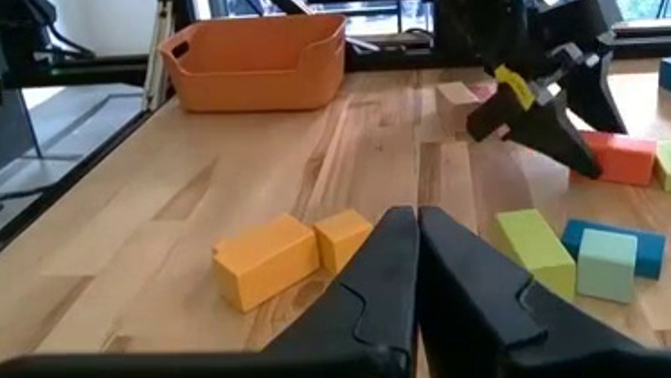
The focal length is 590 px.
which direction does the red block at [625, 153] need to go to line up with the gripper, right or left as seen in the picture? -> left
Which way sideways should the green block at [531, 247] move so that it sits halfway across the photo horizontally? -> left
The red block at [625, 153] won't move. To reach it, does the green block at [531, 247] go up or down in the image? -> up
